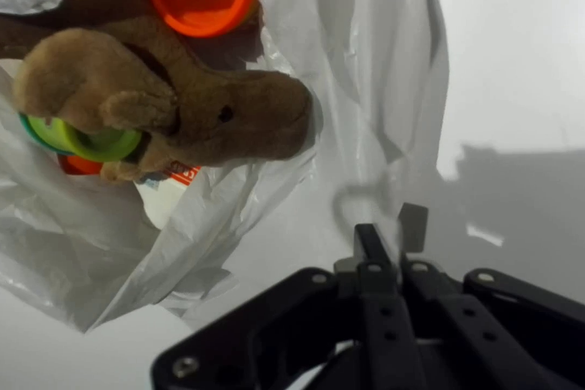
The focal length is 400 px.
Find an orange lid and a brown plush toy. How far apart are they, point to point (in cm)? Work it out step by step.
Orange lid: pixel (205, 19), depth ≈ 17.6 cm
Brown plush toy: pixel (258, 116), depth ≈ 18.0 cm
Gap across the image ≈ 4.8 cm
Depth gap = 18.0 − 17.6 = 0.4 cm
Straight-line distance = √(gap across the image² + depth gap²) = √(4.8² + 0.4²) = 4.8 cm
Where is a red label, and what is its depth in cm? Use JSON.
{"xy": [184, 174], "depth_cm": 23.2}
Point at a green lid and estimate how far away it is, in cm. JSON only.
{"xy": [103, 145], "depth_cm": 19.1}
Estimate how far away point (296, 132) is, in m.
0.192
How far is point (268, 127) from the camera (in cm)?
18.4
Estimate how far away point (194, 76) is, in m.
0.176
